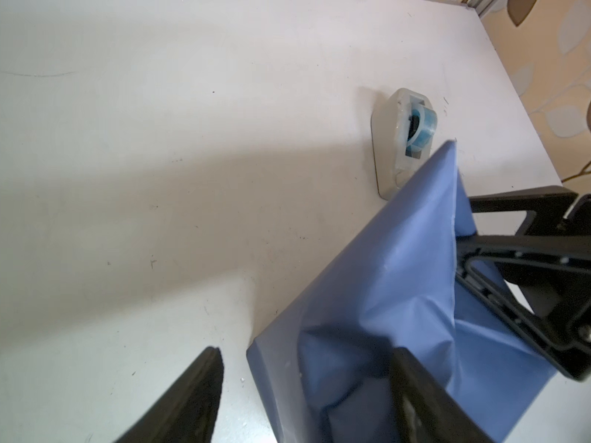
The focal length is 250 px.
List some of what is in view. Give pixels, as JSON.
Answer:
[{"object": "creased peak", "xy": [407, 268]}, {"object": "clear tape dispenser", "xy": [399, 134]}]

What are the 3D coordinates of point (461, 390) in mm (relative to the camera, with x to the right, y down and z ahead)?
(80, 76, 116)

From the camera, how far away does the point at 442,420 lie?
0.196 ft

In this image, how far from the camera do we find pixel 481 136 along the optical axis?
39.0 cm

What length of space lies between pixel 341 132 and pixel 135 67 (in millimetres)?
216

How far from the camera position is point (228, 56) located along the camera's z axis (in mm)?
274

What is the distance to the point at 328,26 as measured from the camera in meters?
0.338

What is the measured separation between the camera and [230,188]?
9.28 inches

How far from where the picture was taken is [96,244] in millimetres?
195

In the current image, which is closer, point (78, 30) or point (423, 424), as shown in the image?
point (423, 424)

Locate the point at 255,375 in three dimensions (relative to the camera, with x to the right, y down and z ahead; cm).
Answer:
(-3.1, 11.4, 19.9)

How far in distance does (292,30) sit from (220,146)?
0.617 ft

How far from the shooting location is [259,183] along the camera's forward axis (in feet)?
0.807

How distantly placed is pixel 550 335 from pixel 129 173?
29.3 centimetres

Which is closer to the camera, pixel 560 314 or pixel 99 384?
pixel 560 314

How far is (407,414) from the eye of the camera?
0.253 ft

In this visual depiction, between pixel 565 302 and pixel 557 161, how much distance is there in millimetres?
571

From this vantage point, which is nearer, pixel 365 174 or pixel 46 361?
pixel 46 361
